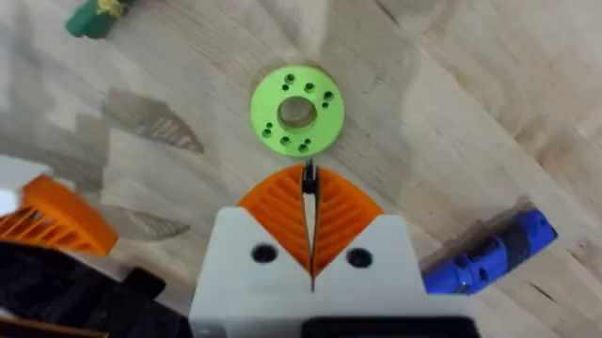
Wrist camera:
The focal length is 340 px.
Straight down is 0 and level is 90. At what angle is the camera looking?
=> 28°
